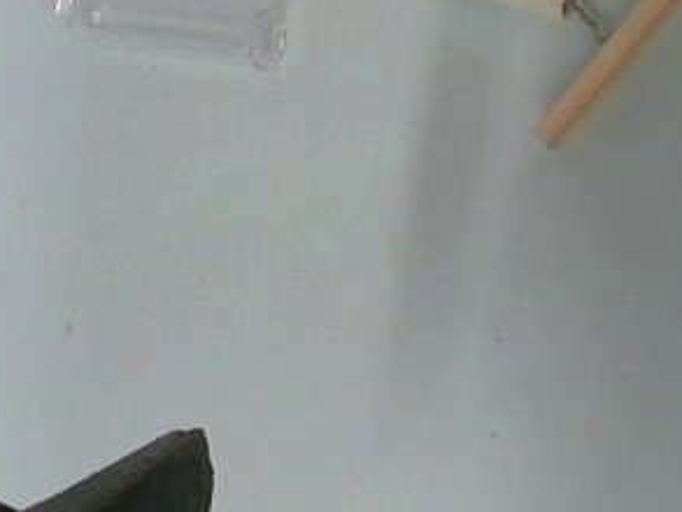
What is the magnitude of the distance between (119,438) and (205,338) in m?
0.07

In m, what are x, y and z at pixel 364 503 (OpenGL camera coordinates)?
(0.009, -0.093, -0.336)

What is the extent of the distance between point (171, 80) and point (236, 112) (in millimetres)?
37

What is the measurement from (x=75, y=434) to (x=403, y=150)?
0.675ft

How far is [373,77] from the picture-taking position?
1.091 ft

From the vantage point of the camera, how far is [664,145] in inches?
10.81

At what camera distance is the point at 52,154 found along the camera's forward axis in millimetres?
424

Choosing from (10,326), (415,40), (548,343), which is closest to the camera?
(548,343)

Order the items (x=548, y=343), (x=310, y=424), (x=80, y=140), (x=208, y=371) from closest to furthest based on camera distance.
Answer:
(x=548, y=343)
(x=310, y=424)
(x=208, y=371)
(x=80, y=140)

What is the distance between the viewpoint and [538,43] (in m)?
0.30

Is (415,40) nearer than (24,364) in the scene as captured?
Yes

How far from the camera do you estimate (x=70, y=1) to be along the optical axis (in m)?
0.41

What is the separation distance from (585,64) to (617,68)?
1.4 cm

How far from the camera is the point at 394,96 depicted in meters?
0.33

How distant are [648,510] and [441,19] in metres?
0.18

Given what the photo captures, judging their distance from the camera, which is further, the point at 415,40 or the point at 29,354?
the point at 29,354

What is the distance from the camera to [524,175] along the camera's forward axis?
0.985 feet

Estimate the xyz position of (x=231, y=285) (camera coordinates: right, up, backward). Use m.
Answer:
(-0.042, -0.012, -0.369)

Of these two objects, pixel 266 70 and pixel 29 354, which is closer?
pixel 266 70

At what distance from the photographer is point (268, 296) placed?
359 millimetres

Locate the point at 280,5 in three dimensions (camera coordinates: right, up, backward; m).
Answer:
(-0.021, 0.092, -0.355)

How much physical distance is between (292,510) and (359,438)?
1.76 inches

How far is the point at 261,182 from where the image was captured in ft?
1.18
